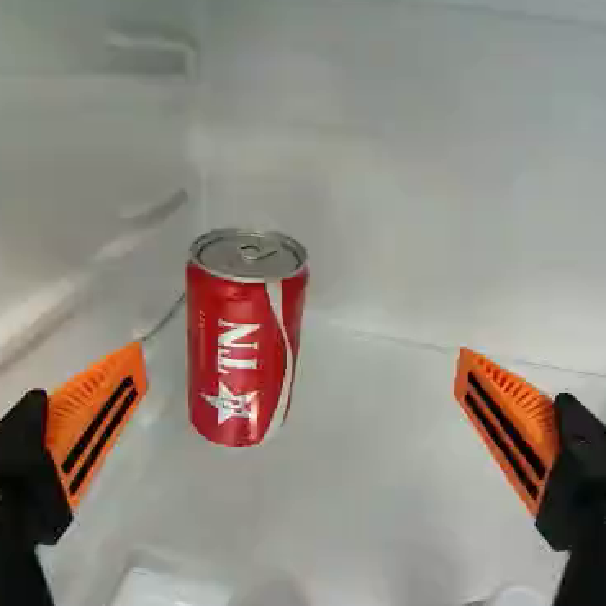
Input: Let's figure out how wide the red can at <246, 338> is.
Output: Close to 5.2 cm.
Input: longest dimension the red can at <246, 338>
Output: close to 11.1 cm
